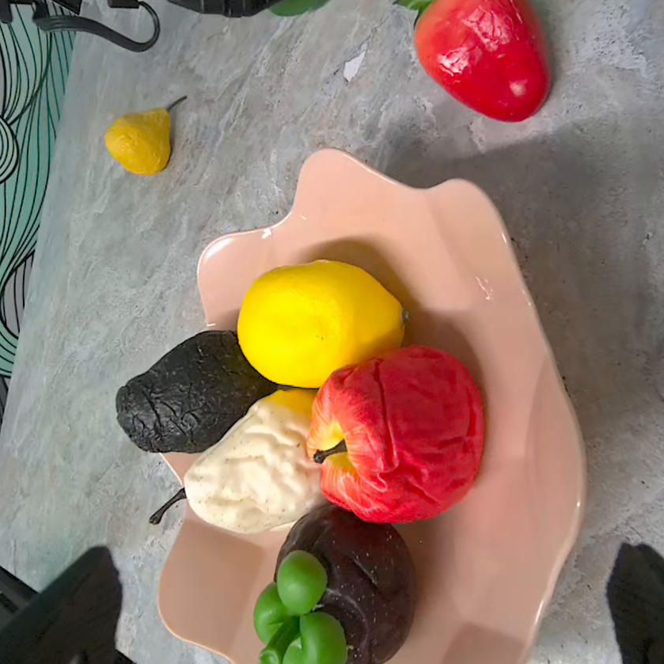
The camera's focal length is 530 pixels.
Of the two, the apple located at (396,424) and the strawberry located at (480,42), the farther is the strawberry.
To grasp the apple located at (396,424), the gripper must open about 7.0 cm.
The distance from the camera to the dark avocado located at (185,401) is 26.8 cm.
